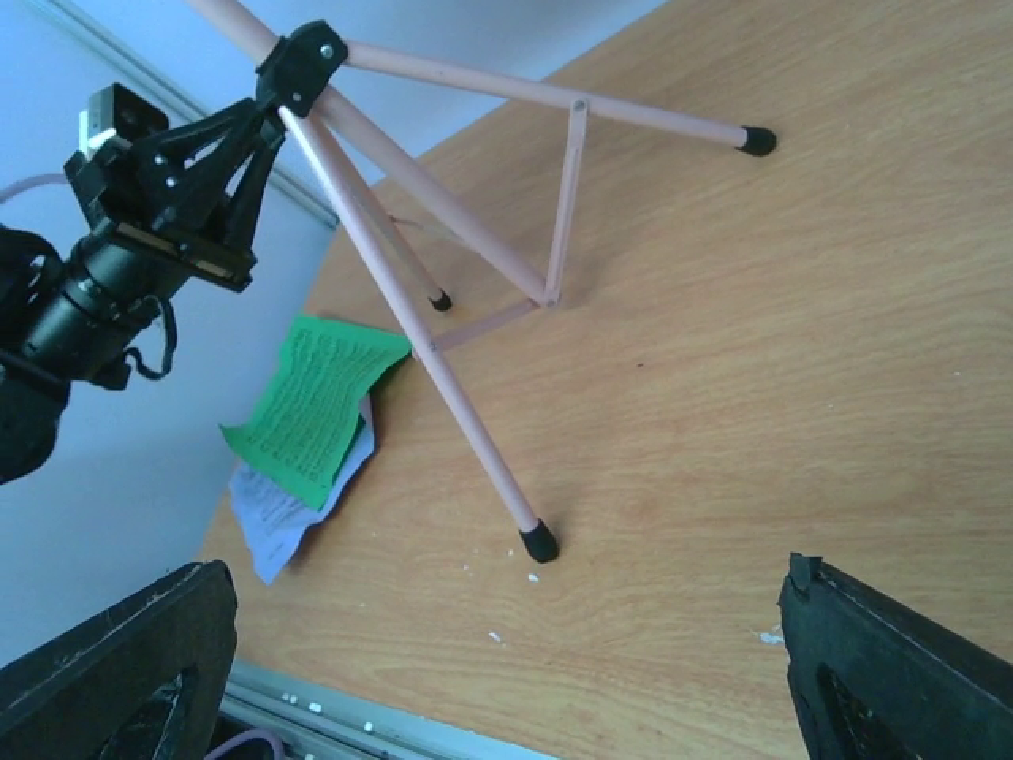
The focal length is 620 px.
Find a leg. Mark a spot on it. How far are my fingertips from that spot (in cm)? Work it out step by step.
Where the fingertips would meet: pixel (506, 595), depth: about 9.5 cm
Leg: pixel (328, 162), depth: about 34.3 cm
Forward = object depth - fingertip depth = 34.3 - 9.5 = 24.8 cm
Right of the fingertips: about -9.7 cm
Down from the fingertips: about -15.2 cm
Total distance = sqrt(forward^2 + right^2 + down^2) = sqrt(24.8^2 + (-9.7)^2 + (-15.2)^2) = 30.7 cm
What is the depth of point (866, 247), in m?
0.360
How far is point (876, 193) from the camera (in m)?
0.373
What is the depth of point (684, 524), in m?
0.354
